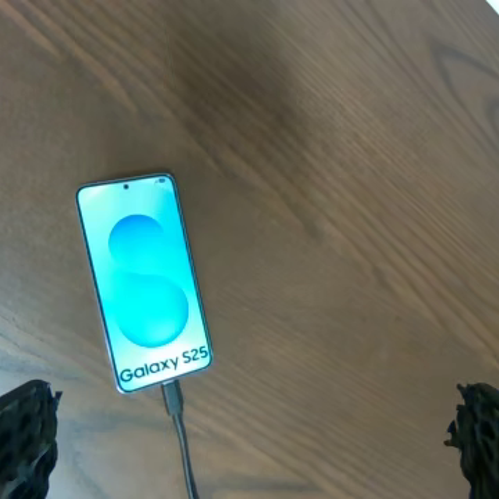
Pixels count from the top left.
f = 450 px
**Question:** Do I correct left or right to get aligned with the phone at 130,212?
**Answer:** left

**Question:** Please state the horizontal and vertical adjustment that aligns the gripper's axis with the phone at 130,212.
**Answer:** left 8.7 centimeters; down 4.2 centimeters

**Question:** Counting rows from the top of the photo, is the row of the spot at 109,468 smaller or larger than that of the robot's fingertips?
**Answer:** larger

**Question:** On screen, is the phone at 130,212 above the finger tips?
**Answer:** yes

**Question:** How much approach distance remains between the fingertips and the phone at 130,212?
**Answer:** 22.1 centimeters

